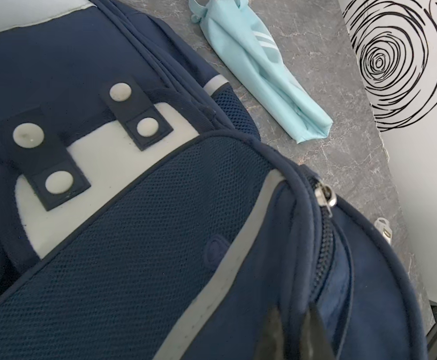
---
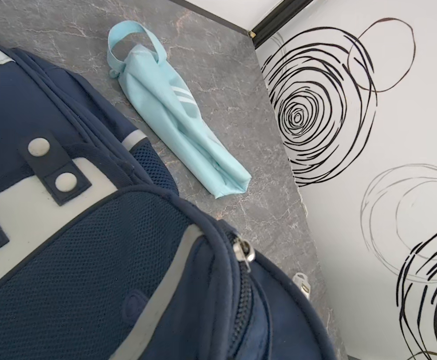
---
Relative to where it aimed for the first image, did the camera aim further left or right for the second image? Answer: right
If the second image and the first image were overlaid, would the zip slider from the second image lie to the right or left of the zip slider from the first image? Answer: left
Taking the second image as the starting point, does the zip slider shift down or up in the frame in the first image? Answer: up
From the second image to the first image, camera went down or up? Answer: down
